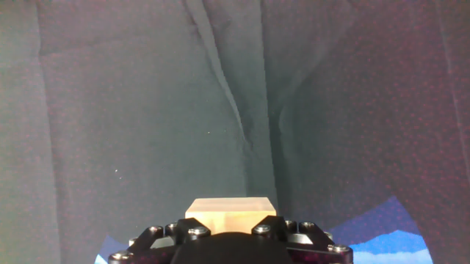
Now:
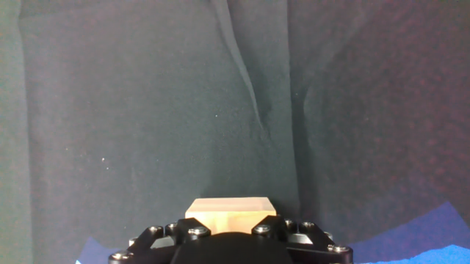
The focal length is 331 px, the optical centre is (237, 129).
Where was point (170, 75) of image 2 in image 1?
[168, 99]
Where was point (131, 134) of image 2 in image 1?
[138, 149]
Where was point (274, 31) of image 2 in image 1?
[253, 61]
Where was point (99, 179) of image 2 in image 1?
[113, 187]
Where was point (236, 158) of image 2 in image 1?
[225, 166]
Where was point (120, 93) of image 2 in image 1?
[127, 115]
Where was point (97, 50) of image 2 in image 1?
[107, 80]
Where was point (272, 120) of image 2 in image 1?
[253, 135]
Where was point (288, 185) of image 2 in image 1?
[267, 187]
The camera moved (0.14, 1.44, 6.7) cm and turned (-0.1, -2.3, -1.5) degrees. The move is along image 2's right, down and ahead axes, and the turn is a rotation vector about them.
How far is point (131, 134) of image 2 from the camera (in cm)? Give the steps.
Same point in image 1: (138, 149)
Lens distortion: small
Without the rotation = (138, 149) rotated by (0.1, 2.3, 1.5) degrees = (152, 146)
Parallax in x = 152 − 131 = 21 px
Pixels from centre = 152 − 237 = -85 px
Depth = (focal length × move right − pixels from centre × move ahead) / parallax = (331 × 0.14 − (-85) × 6.7) / 21 = (46.34 − (-569.5)) / 21 = 615.84 / 21 = 29.3 cm
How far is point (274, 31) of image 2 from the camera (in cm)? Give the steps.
Same point in image 1: (253, 61)
Lens distortion: small
Without the rotation = (253, 61) rotated by (0.1, 2.3, 1.5) degrees = (268, 61)
Parallax in y = 61 − 31 = 30 px
Pixels from centre = 61 − 129 = -68 px
Depth = (focal length × move down − pixels from centre × move ahead) / parallax = (331 × 1.44 − (-68) × 6.7) / 30 = (476.64 − (-455.6)) / 30 = 932.24 / 30 = 31.1 cm
